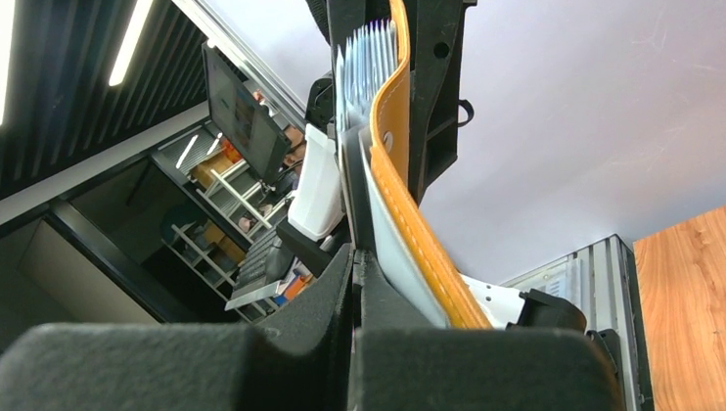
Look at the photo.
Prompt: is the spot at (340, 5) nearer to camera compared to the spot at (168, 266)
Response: Yes

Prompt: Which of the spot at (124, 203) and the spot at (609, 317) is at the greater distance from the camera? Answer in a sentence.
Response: Of the spot at (124, 203) and the spot at (609, 317), the camera is farther from the spot at (124, 203).

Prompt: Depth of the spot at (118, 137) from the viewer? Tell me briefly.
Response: The camera depth at the spot at (118, 137) is 413 cm.

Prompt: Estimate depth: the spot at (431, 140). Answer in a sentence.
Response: Along the camera's viewing axis, the spot at (431, 140) is 23 cm out.

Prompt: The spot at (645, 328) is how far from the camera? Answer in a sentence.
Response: The distance between the lens and the spot at (645, 328) is 51 cm.

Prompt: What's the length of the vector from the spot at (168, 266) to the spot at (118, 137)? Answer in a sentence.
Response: As the crow flies, the spot at (168, 266) to the spot at (118, 137) is 141 cm.

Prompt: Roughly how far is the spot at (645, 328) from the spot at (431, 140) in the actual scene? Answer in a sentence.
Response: The 3D distance between the spot at (645, 328) and the spot at (431, 140) comes to 46 cm.

